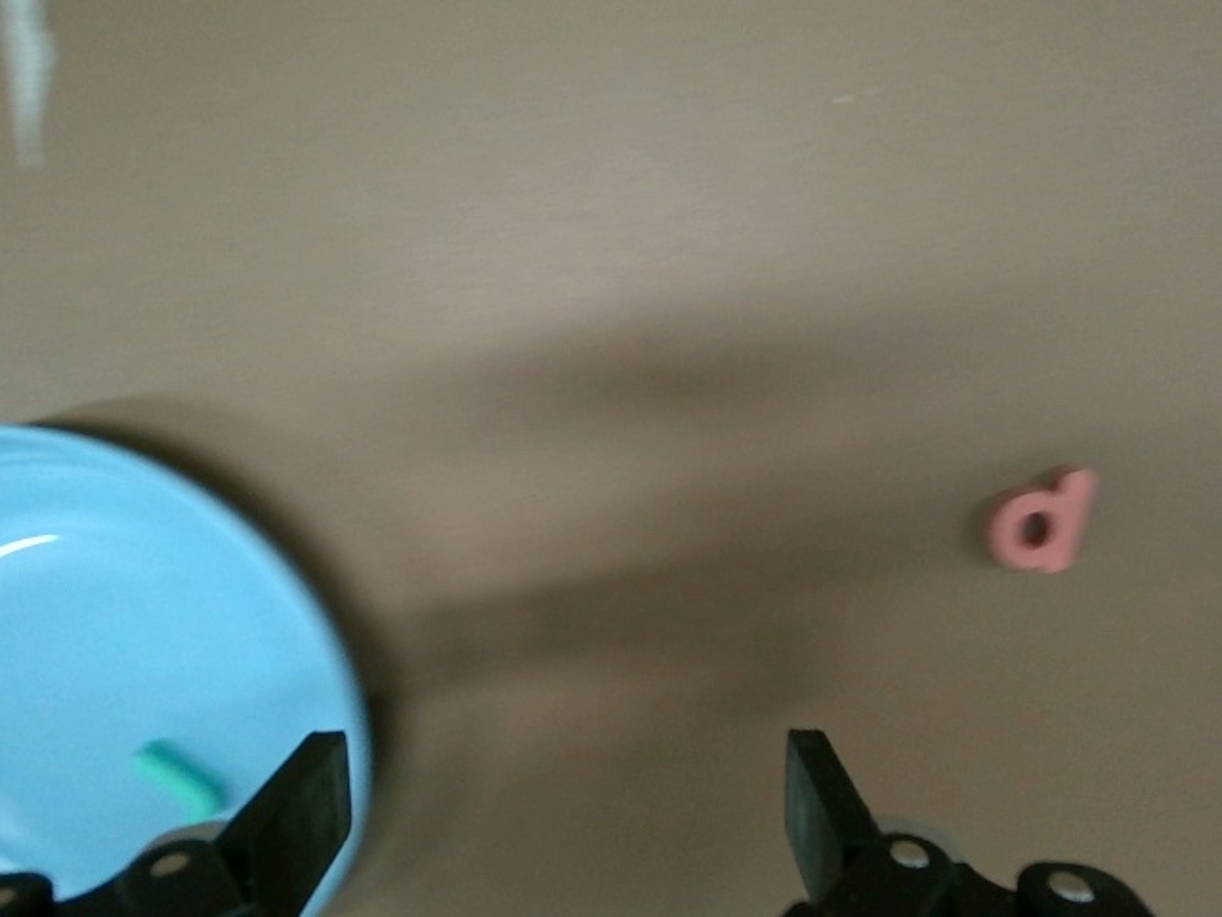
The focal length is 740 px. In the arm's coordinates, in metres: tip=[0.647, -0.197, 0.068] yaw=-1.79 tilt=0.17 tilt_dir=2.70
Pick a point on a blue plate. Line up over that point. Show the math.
Blue plate: pixel (115, 595)
Spot straight below the gripper: (593, 600)
Error right in the image ≈ -0.154 m
Error up in the image ≈ 0.006 m
Image right, in the arm's axes = (cos(yaw), sin(yaw)) = (cos(-1.79), sin(-1.79)) = (-0.217, -0.976)
Image up, in the arm's axes = (-sin(yaw), cos(yaw)) = (0.976, -0.217)
Move = error right · image right + error up · image up = -0.154 · (-0.217, -0.976) + 0.006 · (0.976, -0.217) = (0.039, 0.149) m
New position = tip + move = (0.647, -0.197) + (0.039, 0.149) = (0.686, -0.048) m
Length of the move = √(0.039² + 0.149²) = 0.154 m
Lined up to begin with (within 0.02 m)? 0.154 ≥ 0.02, so no
